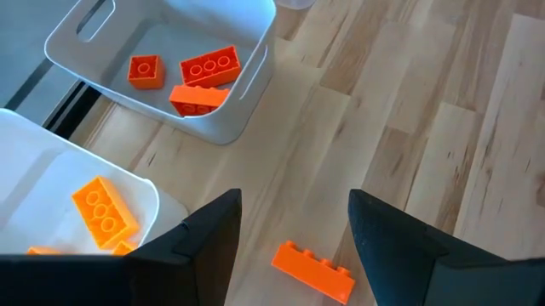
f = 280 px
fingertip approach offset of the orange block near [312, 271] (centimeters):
7.7
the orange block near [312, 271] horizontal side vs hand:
right
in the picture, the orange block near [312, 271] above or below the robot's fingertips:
below
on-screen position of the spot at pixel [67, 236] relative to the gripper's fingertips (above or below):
below
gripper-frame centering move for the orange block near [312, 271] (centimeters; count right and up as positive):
2.0, -10.5
